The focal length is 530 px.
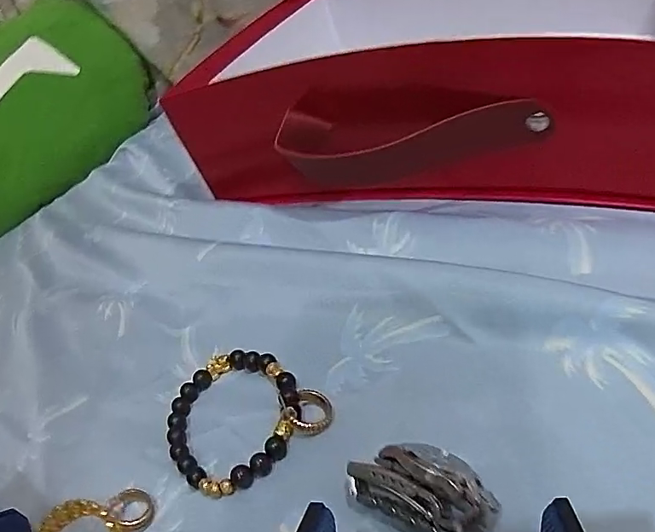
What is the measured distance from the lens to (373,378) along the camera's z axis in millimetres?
198

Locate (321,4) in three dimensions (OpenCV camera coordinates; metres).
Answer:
(-0.018, -0.259, 0.479)

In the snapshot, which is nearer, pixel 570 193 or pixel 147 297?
pixel 570 193

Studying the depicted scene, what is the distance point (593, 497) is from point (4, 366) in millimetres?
350

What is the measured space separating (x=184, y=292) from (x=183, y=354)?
0.163 feet

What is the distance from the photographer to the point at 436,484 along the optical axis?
0.139 metres

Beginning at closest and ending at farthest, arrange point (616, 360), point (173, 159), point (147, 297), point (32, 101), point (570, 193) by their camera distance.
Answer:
point (616, 360) → point (570, 193) → point (147, 297) → point (173, 159) → point (32, 101)

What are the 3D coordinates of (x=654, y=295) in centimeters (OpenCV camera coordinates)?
(13.4, 0.7, 18.9)

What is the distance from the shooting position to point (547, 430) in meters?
0.156

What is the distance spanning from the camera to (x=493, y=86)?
23.4 centimetres

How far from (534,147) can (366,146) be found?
0.091 meters

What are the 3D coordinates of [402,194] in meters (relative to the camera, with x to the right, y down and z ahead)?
(0.042, -0.042, 0.303)

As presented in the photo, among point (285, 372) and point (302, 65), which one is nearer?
point (285, 372)

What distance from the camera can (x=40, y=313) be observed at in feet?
1.132

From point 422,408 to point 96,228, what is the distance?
13.52 inches

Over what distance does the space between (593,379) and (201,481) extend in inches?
5.76

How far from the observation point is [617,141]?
0.223 meters

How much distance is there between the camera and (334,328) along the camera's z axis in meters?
0.226

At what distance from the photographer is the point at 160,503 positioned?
0.181 m

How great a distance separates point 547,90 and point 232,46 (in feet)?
0.838

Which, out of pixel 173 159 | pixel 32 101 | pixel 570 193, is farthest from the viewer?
pixel 32 101

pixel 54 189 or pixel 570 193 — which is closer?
pixel 570 193

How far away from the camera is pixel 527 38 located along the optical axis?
21.0cm
